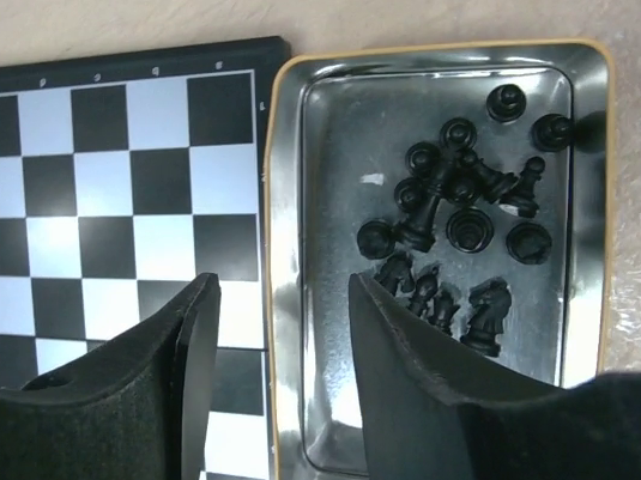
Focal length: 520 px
which is nearer, the spot at pixel (276, 158) or the spot at pixel (114, 420)
Answer: The spot at pixel (114, 420)
What is the direct line distance between the spot at pixel (455, 307) and the spot at pixel (374, 371)? Round it. Say it as you would aloud.
Answer: Fourteen centimetres
Is the spot at pixel (385, 332) in excess of 17 centimetres from the lens? Answer yes or no.
Answer: No
Is the camera closer to the spot at pixel (455, 307) than to the spot at pixel (374, 371)? Answer yes or no.
Answer: No
